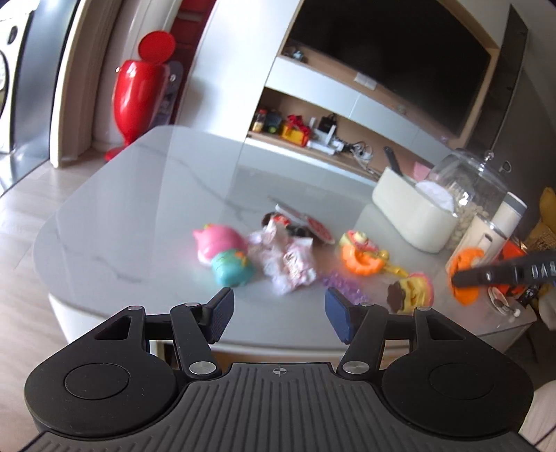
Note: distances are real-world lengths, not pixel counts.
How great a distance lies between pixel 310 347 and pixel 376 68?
180.8 cm

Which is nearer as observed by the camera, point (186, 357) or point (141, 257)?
point (186, 357)

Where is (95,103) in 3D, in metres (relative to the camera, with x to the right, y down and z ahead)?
(-1.001, -0.690, 1.038)

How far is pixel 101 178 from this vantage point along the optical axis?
0.295m

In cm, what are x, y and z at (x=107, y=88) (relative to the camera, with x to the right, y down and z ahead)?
(-91.1, -75.2, 101.4)

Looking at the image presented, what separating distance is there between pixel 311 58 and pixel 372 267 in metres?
1.590

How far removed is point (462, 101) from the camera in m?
1.543

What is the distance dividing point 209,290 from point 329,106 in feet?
5.002

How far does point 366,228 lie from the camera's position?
47.3 centimetres

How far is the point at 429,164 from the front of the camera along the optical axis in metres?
1.821

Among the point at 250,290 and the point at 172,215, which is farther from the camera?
the point at 172,215

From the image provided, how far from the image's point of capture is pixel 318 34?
1.262m

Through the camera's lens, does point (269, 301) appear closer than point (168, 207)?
Yes

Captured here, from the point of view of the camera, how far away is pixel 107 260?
19.7cm

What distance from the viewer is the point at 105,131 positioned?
114.1 cm

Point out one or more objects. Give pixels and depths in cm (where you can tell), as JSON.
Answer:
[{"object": "black television", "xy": [392, 58], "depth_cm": 136.7}, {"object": "glass jar", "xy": [468, 187]}]

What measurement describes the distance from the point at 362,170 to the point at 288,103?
708 mm

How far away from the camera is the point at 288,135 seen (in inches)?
64.32
